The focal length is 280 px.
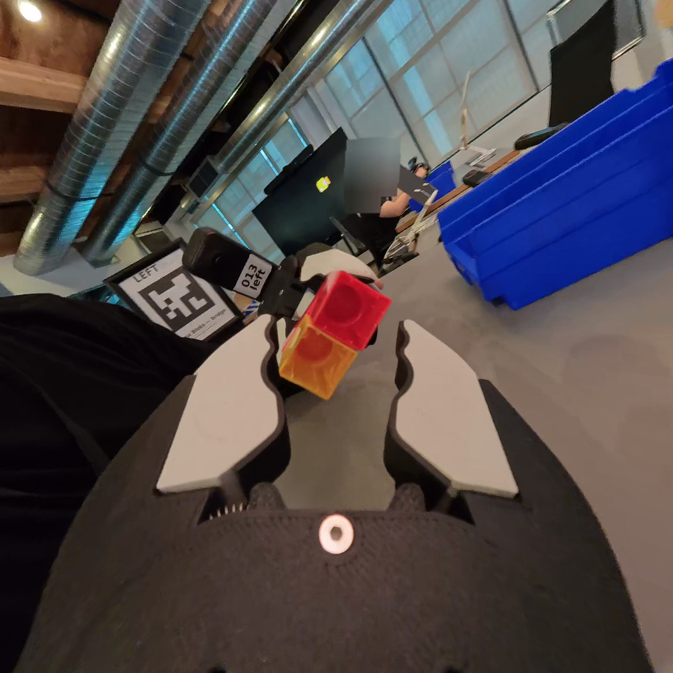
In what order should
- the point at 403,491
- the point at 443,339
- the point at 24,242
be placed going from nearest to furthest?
the point at 403,491 → the point at 443,339 → the point at 24,242

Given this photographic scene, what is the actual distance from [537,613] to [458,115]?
5.443 meters

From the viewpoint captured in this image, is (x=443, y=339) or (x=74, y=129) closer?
(x=443, y=339)

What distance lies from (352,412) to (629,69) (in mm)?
5634

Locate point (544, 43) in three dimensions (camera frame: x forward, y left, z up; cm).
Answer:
(353.0, -260.6, 365.7)

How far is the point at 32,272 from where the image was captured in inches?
140.85

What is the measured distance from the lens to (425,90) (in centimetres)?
403.5

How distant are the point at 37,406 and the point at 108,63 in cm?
336.4

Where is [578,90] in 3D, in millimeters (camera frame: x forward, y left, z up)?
(928, -795, 807)

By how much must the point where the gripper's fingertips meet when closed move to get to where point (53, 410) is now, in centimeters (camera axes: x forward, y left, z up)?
(12.1, 26.7, -7.7)

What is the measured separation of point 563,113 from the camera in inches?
41.35

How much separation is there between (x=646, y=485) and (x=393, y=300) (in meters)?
0.460

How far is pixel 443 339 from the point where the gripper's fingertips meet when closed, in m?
0.230

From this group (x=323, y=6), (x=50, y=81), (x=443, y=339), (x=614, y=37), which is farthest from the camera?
(x=323, y=6)

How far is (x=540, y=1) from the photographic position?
3.375 metres

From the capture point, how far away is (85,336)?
34.9 cm

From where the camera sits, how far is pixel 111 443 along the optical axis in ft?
0.969

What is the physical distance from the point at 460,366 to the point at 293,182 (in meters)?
4.358

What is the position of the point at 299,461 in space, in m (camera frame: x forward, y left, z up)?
(0.312, 0.041, -0.138)

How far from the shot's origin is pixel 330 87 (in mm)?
4262

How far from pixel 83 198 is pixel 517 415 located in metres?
4.438

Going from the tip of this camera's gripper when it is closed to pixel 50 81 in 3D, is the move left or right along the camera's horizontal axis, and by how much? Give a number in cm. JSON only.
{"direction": "left", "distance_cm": 240.8}

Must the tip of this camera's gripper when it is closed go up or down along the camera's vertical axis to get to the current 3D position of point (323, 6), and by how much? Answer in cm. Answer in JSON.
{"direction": "up", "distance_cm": 414.7}

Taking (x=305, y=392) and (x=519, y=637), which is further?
(x=305, y=392)

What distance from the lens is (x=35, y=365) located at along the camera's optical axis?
29.0 cm

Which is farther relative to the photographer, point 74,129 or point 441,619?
point 74,129

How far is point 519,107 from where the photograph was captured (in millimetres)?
3844
